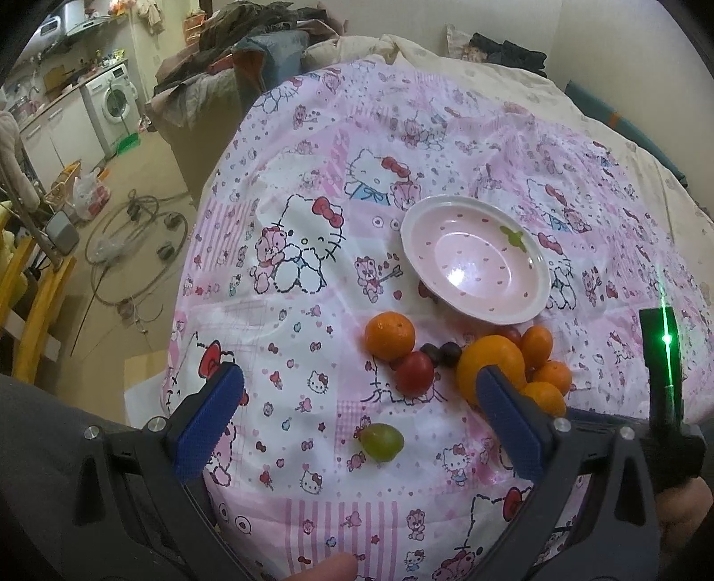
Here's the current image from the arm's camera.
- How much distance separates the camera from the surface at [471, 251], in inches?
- 13.0 in
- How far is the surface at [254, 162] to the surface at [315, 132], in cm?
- 11.0 cm
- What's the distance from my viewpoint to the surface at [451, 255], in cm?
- 32.1 cm
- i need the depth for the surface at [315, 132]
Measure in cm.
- 39.3 cm
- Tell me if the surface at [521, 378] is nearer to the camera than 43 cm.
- yes
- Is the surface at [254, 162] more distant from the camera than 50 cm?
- no
